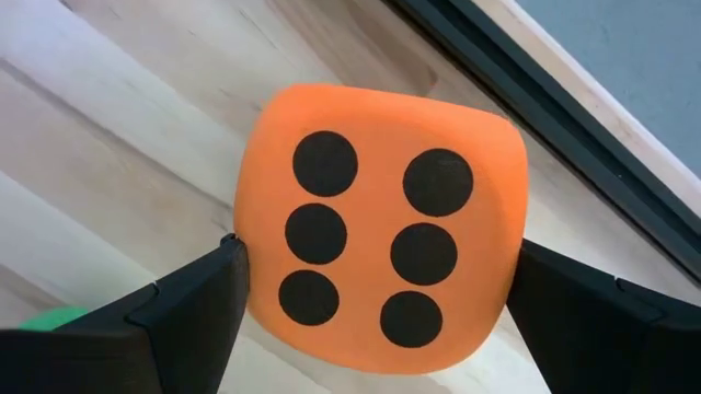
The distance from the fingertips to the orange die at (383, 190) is 0.025 metres.
